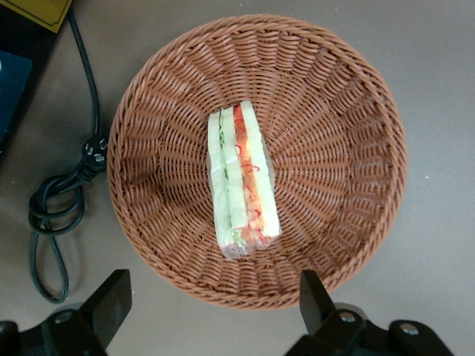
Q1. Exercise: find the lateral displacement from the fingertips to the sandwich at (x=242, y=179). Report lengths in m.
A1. From here, 0.015 m right.

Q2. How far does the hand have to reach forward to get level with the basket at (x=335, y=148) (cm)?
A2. Roughly 16.0 cm.

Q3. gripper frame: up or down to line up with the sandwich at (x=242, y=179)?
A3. You'd move up.

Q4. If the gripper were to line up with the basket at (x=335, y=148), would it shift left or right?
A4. right

